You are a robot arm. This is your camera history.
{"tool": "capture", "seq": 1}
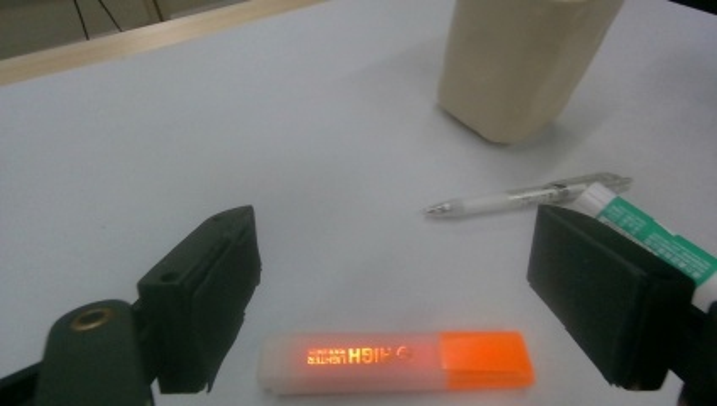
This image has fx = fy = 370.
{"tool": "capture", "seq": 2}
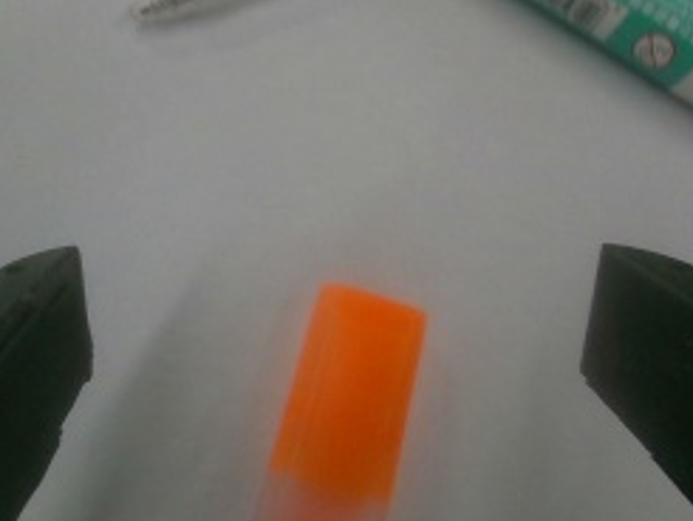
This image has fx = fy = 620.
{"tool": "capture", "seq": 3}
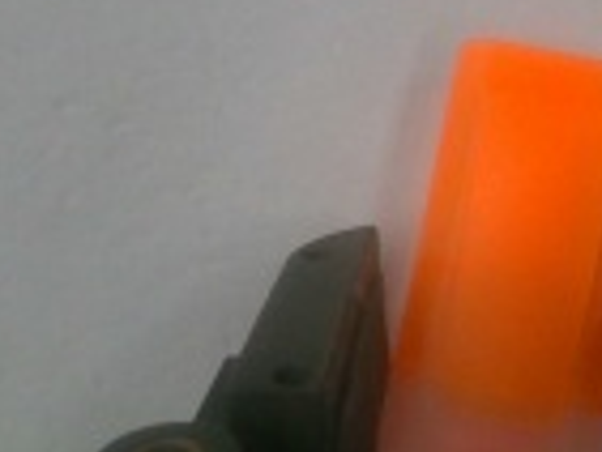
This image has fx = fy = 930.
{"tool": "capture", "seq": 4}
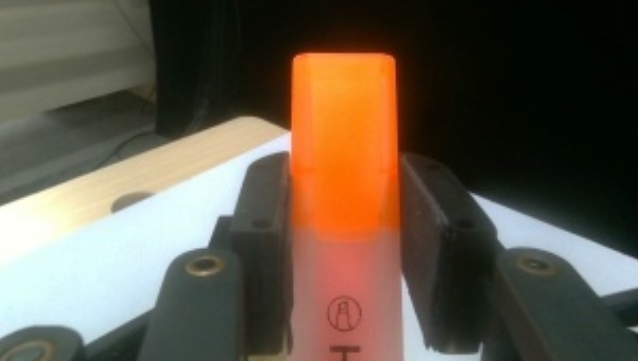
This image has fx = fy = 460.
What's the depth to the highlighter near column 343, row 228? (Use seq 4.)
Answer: 9.2 centimetres.
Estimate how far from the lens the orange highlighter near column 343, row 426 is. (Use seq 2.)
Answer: 12.1 centimetres.
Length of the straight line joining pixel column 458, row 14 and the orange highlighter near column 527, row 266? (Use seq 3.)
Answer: 3.5 centimetres.
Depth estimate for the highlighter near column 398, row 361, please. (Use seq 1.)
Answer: 16.1 centimetres.
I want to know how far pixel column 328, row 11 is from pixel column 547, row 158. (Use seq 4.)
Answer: 54.4 centimetres.
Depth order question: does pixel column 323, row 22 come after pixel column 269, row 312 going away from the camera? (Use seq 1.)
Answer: Yes.
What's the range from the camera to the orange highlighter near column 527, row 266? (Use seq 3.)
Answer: 10.6 centimetres.
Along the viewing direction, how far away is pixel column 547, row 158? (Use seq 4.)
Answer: 77.5 centimetres.
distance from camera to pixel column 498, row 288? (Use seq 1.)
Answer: 20.1 centimetres.
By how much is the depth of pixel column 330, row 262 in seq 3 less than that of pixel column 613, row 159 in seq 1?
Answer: 18.1 centimetres.
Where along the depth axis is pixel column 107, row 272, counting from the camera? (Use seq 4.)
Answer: 33.9 centimetres.
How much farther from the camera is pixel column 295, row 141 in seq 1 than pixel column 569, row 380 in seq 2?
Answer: 12.3 centimetres.
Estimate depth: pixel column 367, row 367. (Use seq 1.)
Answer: 15.9 centimetres.
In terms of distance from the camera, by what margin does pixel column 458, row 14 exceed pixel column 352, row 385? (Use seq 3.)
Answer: 4.2 centimetres.
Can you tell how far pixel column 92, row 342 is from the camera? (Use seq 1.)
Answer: 5.7 centimetres.
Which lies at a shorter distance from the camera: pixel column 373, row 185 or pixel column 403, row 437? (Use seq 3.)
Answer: Pixel column 403, row 437.
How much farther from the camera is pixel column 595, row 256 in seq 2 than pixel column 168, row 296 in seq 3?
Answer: 4.3 centimetres.
